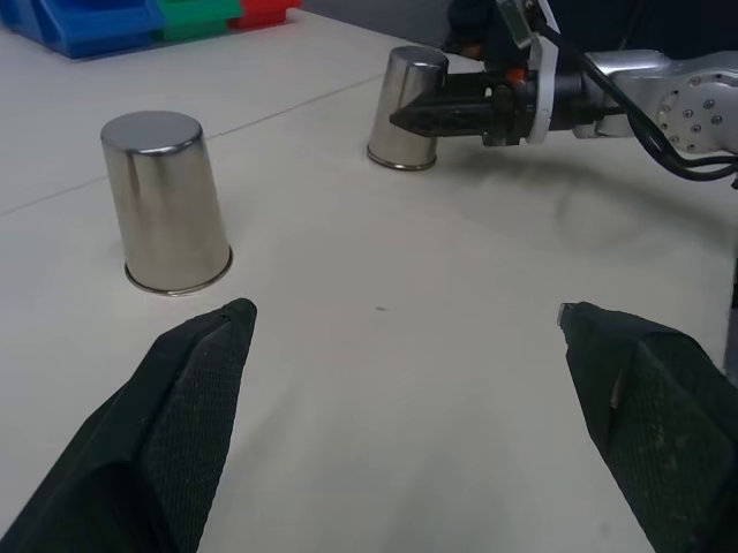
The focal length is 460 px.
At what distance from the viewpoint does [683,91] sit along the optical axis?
29.2cm

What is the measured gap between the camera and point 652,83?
29.8 centimetres

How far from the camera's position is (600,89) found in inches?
12.08

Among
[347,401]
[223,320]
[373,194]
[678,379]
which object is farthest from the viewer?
[373,194]

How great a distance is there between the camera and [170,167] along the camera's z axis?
0.676 ft

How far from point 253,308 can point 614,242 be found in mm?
306

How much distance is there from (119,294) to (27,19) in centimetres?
44.9

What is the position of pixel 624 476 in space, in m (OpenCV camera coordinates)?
(0.043, 0.034, 0.076)

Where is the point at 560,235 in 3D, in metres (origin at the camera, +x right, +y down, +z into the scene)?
(0.139, -0.031, 0.328)

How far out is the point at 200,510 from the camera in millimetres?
72

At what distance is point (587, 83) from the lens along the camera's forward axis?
307mm

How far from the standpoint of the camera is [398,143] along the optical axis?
366 mm

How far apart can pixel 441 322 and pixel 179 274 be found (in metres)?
0.142

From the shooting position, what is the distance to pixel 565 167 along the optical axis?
0.406m

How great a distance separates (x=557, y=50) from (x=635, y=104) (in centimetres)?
6.6

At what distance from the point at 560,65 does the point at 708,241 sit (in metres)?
0.181

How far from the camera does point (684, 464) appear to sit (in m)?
0.063

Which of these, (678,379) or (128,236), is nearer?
(678,379)

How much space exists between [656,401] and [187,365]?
72mm

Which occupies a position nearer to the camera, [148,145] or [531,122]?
[148,145]

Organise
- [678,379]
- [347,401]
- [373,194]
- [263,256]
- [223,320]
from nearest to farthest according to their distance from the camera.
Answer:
1. [678,379]
2. [223,320]
3. [347,401]
4. [263,256]
5. [373,194]

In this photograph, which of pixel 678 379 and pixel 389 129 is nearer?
pixel 678 379

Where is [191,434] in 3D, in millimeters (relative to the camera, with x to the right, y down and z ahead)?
(-27, 24, 69)
